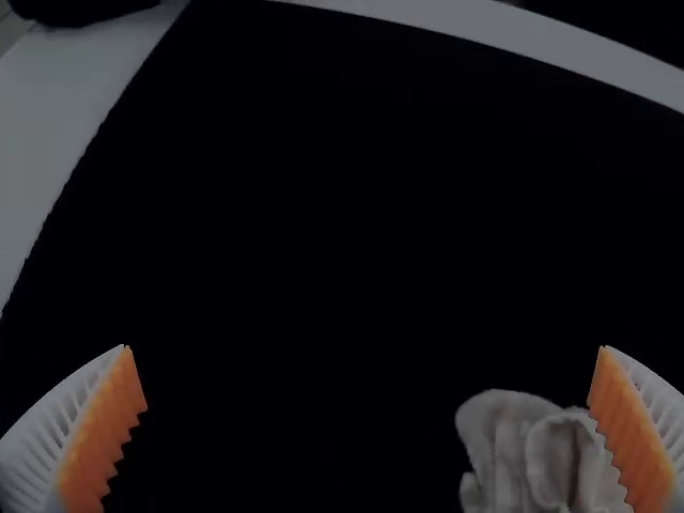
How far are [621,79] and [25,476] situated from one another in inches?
37.11

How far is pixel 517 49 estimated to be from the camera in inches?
30.50

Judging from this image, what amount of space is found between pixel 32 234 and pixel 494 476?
0.35m

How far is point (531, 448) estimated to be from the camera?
0.29 m

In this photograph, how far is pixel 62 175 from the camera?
1.318ft

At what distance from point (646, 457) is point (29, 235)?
0.40m

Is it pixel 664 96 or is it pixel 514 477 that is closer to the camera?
pixel 514 477

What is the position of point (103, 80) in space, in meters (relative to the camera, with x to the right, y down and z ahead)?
(-0.268, -0.185, 0.500)

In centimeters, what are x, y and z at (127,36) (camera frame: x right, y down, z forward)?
(-27.9, -26.2, 56.7)

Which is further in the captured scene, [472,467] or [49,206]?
[49,206]

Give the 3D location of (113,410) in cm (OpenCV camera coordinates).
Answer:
(-5.4, 3.0, 10.9)

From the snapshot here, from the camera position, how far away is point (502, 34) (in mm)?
801

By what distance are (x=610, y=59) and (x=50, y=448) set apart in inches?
39.71

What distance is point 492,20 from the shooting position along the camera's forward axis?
836mm

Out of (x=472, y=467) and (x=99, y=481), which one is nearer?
(x=99, y=481)

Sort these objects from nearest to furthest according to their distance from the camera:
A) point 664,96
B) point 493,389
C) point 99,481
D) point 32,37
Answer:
1. point 99,481
2. point 493,389
3. point 32,37
4. point 664,96

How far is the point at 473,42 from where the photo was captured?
2.371ft

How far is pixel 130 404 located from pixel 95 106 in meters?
0.44

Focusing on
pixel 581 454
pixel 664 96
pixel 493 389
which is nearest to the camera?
pixel 581 454

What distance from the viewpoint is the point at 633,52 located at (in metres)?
0.97

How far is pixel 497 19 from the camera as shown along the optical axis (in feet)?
2.78

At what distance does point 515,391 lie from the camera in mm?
354

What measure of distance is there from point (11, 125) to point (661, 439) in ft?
1.77
